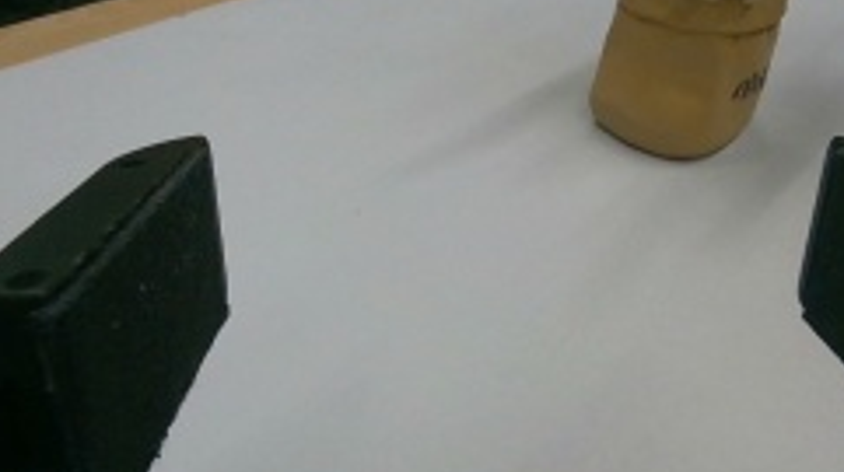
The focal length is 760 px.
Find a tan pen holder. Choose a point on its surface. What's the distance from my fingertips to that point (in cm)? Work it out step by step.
Where the fingertips would meet: at (492, 184), depth ≈ 10.8 cm
Tan pen holder: at (688, 43), depth ≈ 31.3 cm
Forward = object depth - fingertip depth = 31.3 - 10.8 = 20.5 cm
Right of the fingertips ≈ 9.0 cm
Down from the fingertips ≈ -6.7 cm
Straight-line distance = √(forward² + right² + down²) = √(20.5² + 9.0² + (-6.7)²) = 23.4 cm
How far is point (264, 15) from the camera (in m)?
0.453
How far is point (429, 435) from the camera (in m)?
0.218
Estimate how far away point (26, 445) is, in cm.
7.0
